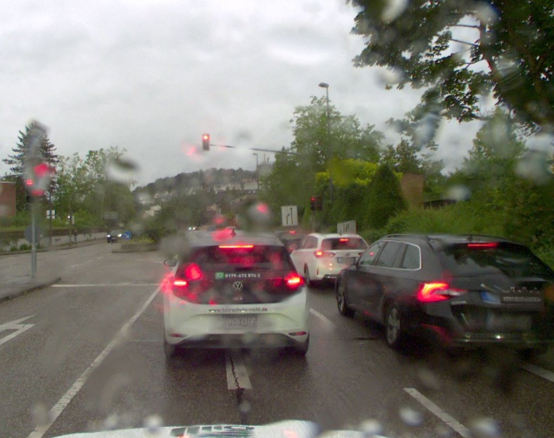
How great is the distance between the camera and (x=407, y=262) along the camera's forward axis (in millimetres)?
6036

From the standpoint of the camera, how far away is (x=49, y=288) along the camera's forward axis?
1359 cm

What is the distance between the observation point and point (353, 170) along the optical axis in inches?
1970

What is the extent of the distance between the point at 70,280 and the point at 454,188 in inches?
711

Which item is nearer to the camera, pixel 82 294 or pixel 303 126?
pixel 82 294

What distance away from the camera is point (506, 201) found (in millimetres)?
12585

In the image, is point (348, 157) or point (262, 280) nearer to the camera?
point (262, 280)

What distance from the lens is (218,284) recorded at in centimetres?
586

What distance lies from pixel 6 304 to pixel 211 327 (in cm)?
706

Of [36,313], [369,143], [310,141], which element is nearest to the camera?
[36,313]

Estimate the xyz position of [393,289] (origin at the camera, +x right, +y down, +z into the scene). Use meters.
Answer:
(1.28, 0.80, 6.18)

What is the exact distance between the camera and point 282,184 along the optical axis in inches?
1955

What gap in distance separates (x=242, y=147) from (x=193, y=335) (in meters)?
24.6

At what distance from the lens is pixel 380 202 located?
26.6m

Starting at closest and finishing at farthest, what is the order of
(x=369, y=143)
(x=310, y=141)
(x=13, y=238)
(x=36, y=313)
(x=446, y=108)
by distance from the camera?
(x=36, y=313) → (x=446, y=108) → (x=13, y=238) → (x=310, y=141) → (x=369, y=143)

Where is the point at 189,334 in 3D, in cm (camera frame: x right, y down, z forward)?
(-103, 129, 572)

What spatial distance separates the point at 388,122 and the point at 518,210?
5.30 metres

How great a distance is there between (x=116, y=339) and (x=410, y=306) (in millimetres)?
3934

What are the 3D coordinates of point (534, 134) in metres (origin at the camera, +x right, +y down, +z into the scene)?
(5.90, -1.95, 13.25)

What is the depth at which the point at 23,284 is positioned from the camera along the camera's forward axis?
523 inches

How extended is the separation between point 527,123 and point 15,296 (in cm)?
1327

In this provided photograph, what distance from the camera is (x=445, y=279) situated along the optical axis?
598 centimetres

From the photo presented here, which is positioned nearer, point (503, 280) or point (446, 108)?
point (503, 280)
